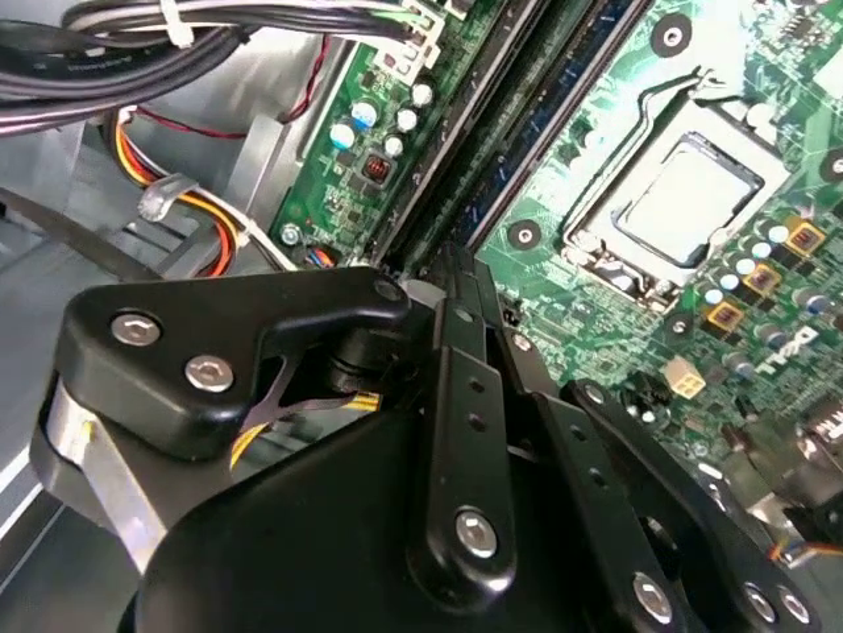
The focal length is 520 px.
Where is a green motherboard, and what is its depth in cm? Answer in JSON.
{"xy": [742, 335], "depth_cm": 20.9}
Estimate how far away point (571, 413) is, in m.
0.10
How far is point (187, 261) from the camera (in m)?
0.15
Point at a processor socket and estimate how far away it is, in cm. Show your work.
Position in the image: (692, 172)
Edge pixels: (615, 289), (729, 115)
Size in the image = √((729 - 615)² + (289 - 115)²) = 208 px
Actual size ≈ 6.8 cm
Depth = focal length · actual size / size in the image = 520 · 6.8 / 208 = 17.0 cm
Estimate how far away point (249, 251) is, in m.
0.21
